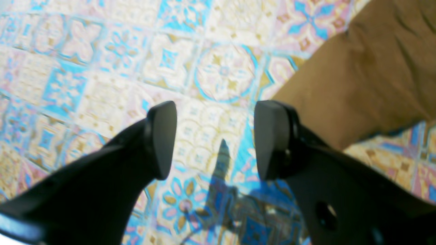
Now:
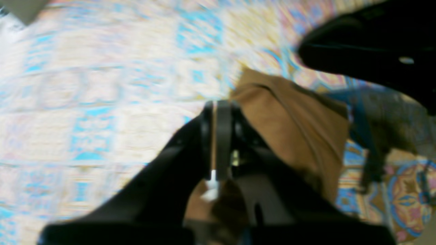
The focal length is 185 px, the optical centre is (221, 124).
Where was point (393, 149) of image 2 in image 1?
out of view
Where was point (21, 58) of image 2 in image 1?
out of view
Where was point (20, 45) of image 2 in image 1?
out of view
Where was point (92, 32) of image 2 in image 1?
out of view
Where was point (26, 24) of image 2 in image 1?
out of view
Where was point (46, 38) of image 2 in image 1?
out of view
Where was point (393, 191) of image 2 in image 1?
out of view
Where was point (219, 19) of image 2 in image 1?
out of view
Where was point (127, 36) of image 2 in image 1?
out of view
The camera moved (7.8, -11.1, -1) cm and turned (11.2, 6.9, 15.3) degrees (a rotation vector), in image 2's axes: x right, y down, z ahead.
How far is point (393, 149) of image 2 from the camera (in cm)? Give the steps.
Same point in image 1: out of view, so can't triangulate
Depth by eye ≈ 21.9 cm
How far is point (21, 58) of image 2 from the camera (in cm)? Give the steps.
Same point in image 1: out of view, so can't triangulate
Depth by eye ≈ 39.9 cm
